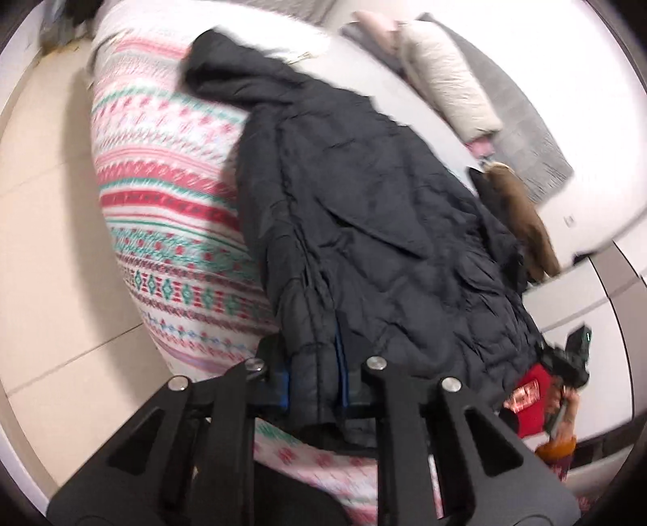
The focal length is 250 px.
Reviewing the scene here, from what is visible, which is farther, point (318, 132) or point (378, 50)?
point (378, 50)

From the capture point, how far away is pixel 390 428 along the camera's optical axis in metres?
0.051

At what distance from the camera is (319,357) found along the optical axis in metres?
0.085

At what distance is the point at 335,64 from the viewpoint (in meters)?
0.644

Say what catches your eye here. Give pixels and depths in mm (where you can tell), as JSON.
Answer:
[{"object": "black quilted jacket", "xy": [364, 211], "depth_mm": 254}, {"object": "grey headboard", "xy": [526, 121]}, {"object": "patterned blanket", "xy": [162, 202]}]

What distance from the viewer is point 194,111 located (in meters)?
0.230

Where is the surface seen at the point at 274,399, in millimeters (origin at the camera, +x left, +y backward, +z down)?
(13, -68, 43)

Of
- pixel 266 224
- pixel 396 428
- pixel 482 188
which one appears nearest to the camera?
pixel 396 428

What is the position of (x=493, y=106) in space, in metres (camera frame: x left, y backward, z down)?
(-1.316, -1.248, -1.137)

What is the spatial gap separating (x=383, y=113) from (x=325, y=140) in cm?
45.4

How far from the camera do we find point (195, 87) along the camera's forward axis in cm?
24.3

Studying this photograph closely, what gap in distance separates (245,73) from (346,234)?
257 mm

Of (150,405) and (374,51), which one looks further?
(374,51)

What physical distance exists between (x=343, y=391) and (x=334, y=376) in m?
0.010

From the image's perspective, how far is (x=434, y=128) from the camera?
91.7 centimetres

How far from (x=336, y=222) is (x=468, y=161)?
1.165m

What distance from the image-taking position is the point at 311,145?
260mm

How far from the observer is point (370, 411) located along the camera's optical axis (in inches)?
2.64
